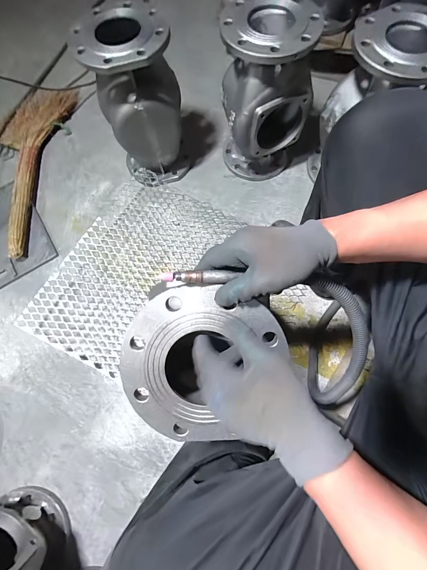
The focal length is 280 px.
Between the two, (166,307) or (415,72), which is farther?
(415,72)

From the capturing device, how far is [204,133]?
3.215 ft

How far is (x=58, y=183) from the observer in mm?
917

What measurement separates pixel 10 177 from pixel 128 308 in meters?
0.657

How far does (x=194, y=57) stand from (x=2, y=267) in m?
0.987

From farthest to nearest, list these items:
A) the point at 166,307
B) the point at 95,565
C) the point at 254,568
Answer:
the point at 95,565 > the point at 166,307 > the point at 254,568

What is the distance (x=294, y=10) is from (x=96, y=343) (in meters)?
0.894

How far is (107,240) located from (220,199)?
1.183 feet

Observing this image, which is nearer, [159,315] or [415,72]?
[159,315]

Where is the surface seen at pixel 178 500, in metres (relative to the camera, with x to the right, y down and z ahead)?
(-0.033, 0.207, 0.266)

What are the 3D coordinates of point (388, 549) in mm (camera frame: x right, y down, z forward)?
(136, 206, 213)

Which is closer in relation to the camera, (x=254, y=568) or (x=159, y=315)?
(x=254, y=568)

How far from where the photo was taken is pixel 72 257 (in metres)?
0.754

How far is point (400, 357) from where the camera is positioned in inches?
13.80

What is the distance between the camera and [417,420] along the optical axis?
30.0 cm

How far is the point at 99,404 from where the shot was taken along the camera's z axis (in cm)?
69.8

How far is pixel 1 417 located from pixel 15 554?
0.296m

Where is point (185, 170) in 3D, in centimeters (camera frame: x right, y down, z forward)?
(-8.9, -37.2, 89.6)

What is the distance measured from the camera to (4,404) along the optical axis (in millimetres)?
705

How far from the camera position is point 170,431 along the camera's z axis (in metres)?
0.370

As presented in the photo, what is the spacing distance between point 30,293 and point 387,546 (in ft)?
2.933

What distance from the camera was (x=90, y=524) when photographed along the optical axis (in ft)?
2.029

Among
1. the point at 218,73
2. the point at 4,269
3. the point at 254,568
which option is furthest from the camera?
the point at 218,73
